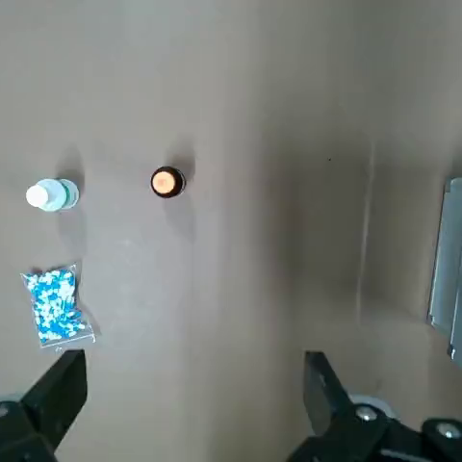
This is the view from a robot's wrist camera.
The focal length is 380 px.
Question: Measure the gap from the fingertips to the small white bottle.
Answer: 0.430 metres

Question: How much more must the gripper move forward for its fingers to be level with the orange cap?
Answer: 0.351 metres

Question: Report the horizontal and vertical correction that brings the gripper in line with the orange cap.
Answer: 0.064 metres to the left, 0.077 metres up

